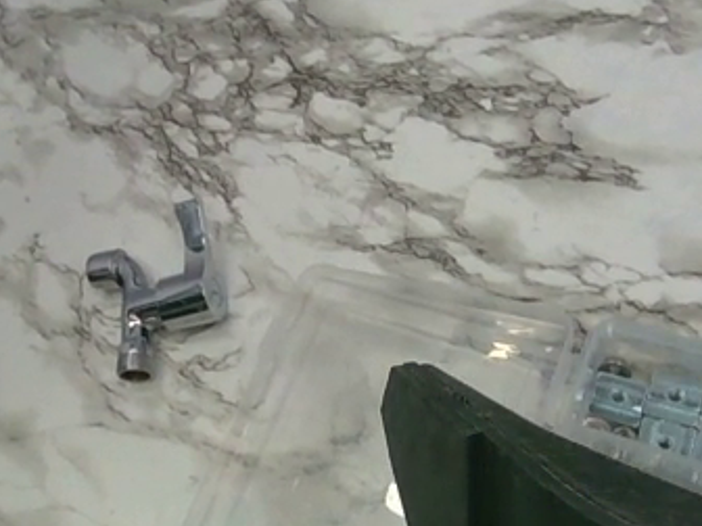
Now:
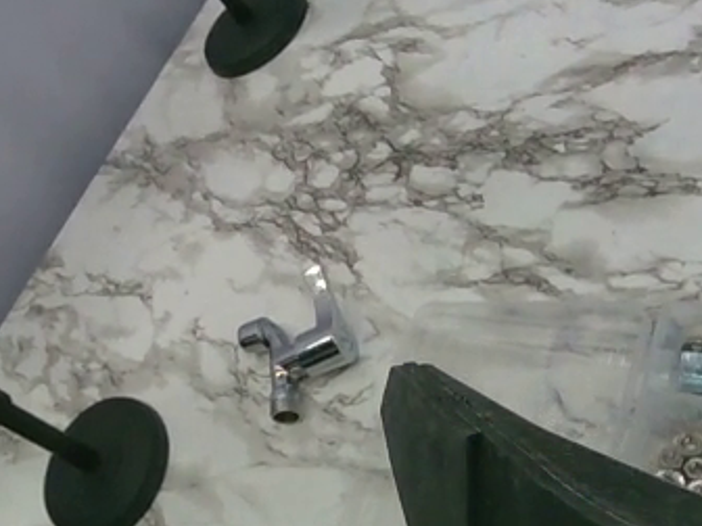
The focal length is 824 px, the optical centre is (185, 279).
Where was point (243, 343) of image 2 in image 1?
[91, 275]
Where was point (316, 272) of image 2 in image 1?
[187, 202]
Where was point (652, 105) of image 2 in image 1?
[595, 73]
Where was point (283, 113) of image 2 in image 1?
[166, 0]
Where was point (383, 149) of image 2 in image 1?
[281, 66]
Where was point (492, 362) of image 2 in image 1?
[381, 345]
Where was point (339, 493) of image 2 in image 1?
[189, 475]
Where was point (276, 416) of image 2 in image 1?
[124, 373]
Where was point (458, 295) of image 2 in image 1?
[352, 260]
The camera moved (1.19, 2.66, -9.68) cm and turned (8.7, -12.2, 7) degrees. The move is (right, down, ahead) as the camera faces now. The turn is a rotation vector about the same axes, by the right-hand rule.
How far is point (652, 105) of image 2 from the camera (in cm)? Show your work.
In image 1: (595, 73)
Lens distortion: small
With the camera's turn undone = (595, 73) rotated by (-8.7, 12.2, -7) degrees = (799, 119)
Disparity in x = 799 − 652 = 147 px
Pixels from centre = 799 − 185 = 614 px
Depth = (focal length × move right − pixels from centre × move ahead) / disparity = (824 × 1.19 − 614 × (-9.68)) / 147 = (980.56 − (-5943.52)) / 147 = 6924.08 / 147 = 47.1 cm
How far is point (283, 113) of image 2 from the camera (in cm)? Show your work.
In image 1: (166, 0)
Lens distortion: small
With the camera's turn undone = (166, 0) rotated by (-8.7, 12.2, -7) degrees = (315, 125)
Disparity in x = 315 − 283 = 32 px
Pixels from centre = 315 − 185 = 130 px
Depth = (focal length × move right − pixels from centre × move ahead) / disparity = (824 × 1.19 − 130 × (-9.68)) / 32 = (980.56 − (-1258.4)) / 32 = 2238.96 / 32 = 70.0 cm
